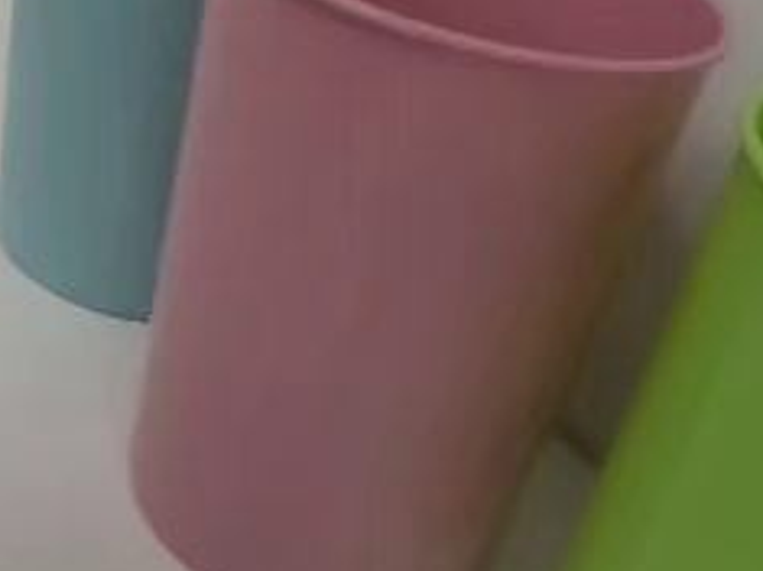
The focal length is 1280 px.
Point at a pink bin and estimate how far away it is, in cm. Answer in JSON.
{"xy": [404, 183], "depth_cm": 35.7}
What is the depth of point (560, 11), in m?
0.46
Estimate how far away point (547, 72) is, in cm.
33.3
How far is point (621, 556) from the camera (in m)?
0.35
